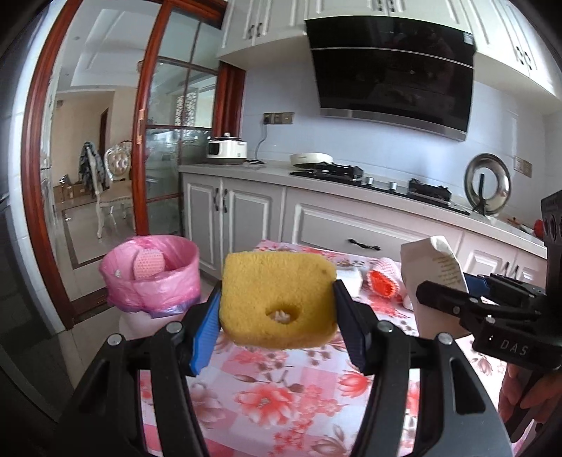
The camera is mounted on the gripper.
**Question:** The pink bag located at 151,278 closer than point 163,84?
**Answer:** Yes

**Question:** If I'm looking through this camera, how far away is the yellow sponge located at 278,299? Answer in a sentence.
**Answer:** Relative to the camera, the yellow sponge located at 278,299 sits at a depth of 10.5 centimetres.

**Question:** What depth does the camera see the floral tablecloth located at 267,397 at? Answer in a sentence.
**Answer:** The floral tablecloth located at 267,397 has a depth from the camera of 22.9 centimetres.

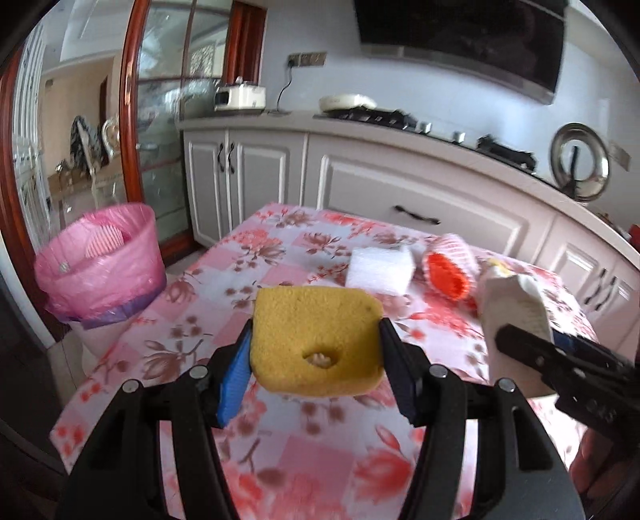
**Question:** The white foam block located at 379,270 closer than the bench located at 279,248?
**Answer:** Yes

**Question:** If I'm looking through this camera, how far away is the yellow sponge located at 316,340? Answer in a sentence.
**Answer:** Relative to the camera, the yellow sponge located at 316,340 sits at a depth of 10.4 centimetres.

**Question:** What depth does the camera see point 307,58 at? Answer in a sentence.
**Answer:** Point 307,58 has a depth from the camera of 101.8 centimetres.

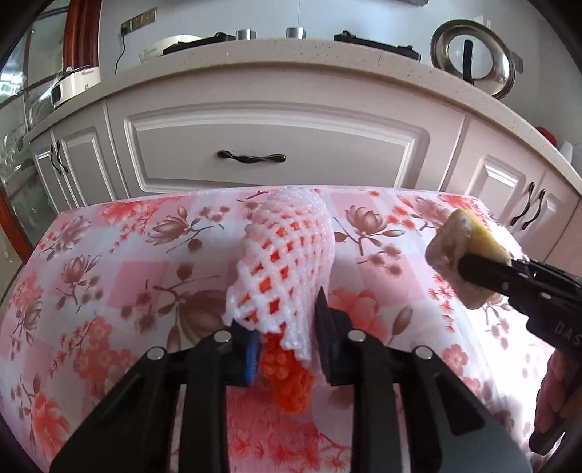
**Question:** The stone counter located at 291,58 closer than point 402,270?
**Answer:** No

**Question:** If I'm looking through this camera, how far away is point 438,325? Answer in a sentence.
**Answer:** Relative to the camera, point 438,325 sits at a depth of 14.7 centimetres.

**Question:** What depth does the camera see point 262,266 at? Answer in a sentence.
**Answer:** Point 262,266 has a depth from the camera of 9.2 centimetres.

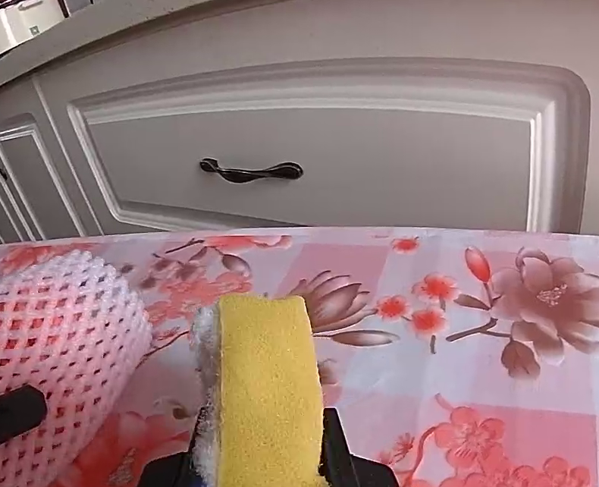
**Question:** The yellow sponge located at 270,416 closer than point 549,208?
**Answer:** Yes

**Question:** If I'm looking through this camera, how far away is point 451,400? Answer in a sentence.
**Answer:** Relative to the camera, point 451,400 sits at a depth of 18.0 centimetres.

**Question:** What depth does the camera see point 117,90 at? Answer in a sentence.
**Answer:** Point 117,90 has a depth from the camera of 50.2 centimetres.

